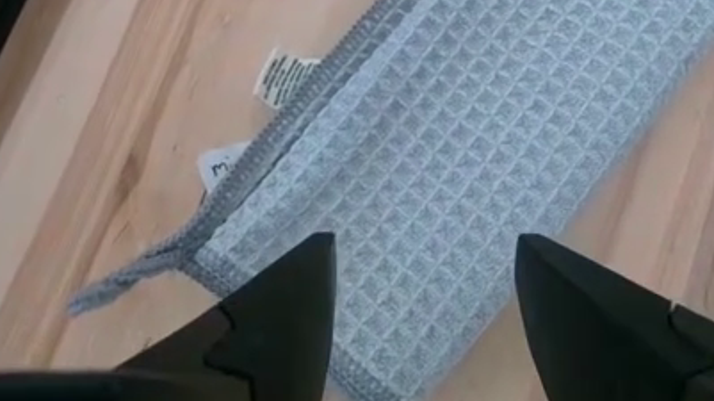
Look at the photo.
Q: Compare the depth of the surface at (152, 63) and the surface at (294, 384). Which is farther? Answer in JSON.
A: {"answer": "surface at (152, 63)"}
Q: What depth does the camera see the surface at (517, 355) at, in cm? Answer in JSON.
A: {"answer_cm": 17.4}
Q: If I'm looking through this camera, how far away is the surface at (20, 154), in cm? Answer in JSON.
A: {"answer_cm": 19.9}
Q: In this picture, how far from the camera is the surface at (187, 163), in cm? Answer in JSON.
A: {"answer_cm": 19.2}
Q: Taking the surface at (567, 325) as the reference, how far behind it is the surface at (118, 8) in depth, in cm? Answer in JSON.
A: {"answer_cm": 11.8}
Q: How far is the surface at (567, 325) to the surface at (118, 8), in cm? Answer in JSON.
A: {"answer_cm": 18.6}
